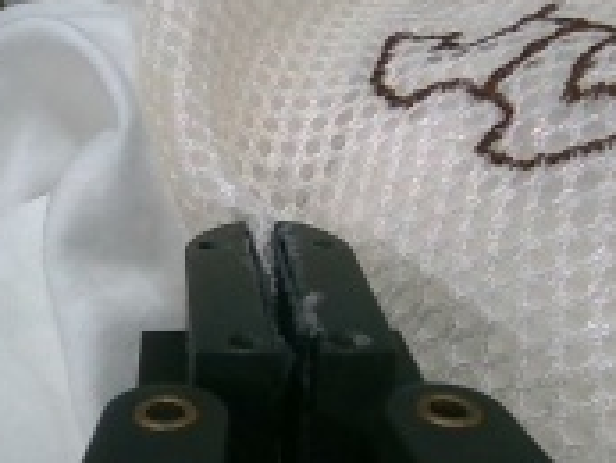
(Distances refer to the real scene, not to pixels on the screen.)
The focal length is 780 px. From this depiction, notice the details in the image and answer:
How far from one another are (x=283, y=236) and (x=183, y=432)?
47mm

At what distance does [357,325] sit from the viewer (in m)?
0.084

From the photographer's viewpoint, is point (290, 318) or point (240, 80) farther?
point (240, 80)

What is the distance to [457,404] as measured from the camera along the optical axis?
0.248 ft

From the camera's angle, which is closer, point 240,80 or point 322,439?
point 322,439

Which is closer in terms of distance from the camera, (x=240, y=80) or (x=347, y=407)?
(x=347, y=407)

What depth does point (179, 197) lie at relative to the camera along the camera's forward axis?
0.134 m

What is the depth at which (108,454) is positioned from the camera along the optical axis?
6.5 centimetres

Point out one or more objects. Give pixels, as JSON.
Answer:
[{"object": "mesh bag", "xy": [564, 283]}]

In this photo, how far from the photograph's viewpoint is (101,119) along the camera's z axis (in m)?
0.150

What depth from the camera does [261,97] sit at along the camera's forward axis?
15.1cm

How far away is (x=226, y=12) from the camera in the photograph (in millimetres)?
150

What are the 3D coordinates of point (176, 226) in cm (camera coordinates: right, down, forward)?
(-2.4, -0.1, 13.7)

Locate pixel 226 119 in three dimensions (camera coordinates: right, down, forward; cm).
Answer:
(-1.6, -2.1, 14.4)

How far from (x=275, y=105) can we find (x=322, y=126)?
1.1cm

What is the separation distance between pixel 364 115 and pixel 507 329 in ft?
0.159

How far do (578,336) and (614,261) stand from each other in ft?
0.040

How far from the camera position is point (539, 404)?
0.378 ft
